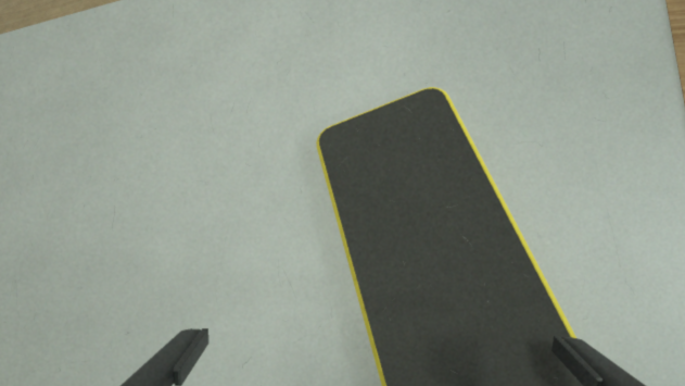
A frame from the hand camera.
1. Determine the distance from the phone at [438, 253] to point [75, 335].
I get 7.2 in.
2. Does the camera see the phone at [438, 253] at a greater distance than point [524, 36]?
no
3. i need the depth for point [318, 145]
I'd estimate 7.0 in.
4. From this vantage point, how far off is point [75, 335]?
I'd estimate 7.2 in.
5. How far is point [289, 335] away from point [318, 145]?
Approximately 3.5 in.
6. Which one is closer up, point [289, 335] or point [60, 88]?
Should be point [289, 335].
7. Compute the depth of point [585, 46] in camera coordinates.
Its depth is about 6.6 in.
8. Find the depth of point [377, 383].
Somewhere near 5.4 in.
